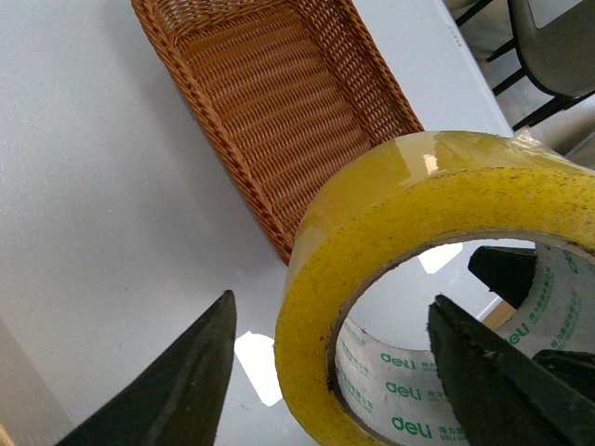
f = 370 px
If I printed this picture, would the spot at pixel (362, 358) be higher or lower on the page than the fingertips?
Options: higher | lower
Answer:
lower
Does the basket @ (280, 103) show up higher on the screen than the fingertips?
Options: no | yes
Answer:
yes
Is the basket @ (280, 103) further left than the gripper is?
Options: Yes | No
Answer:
Yes
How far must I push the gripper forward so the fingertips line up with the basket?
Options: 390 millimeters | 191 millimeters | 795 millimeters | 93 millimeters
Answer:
390 millimeters
